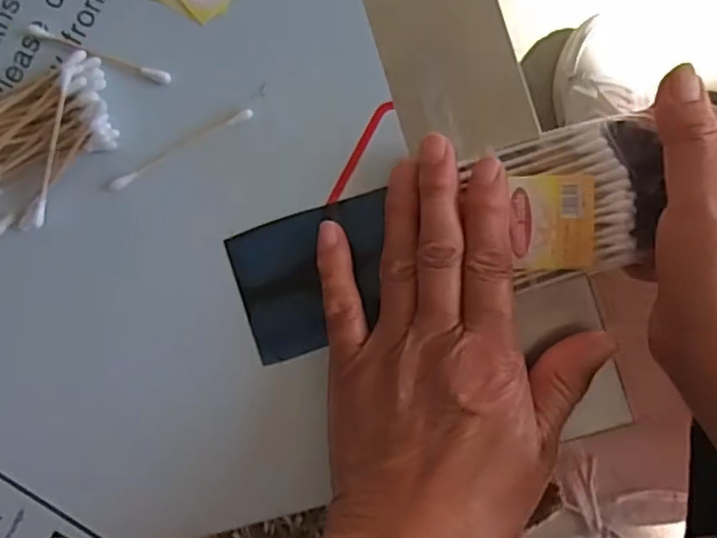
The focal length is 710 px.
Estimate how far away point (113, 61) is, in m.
0.33
